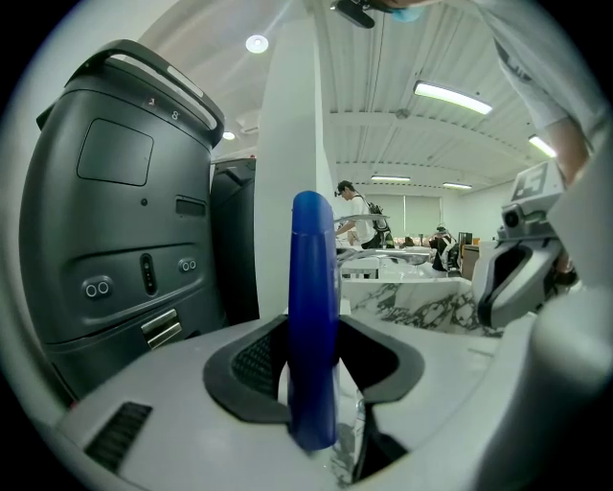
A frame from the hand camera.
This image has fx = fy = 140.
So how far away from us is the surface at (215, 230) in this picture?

roughly 0.659 m

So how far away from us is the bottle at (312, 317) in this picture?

roughly 0.084 m

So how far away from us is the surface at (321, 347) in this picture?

roughly 0.081 m

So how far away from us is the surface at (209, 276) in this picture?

roughly 0.418 m

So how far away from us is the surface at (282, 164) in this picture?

roughly 0.483 m

